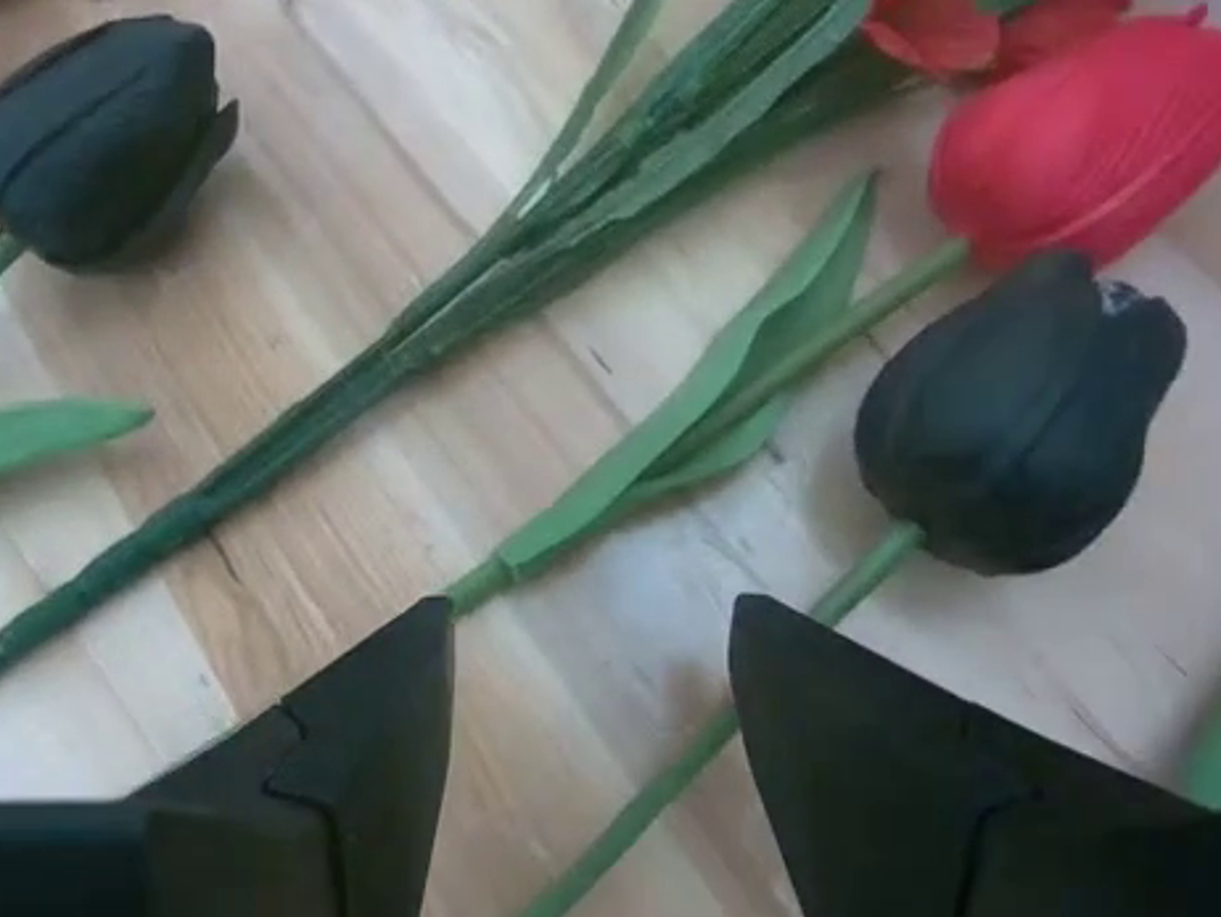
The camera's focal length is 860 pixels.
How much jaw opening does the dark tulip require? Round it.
4 centimetres.
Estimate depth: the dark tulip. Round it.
11 centimetres.
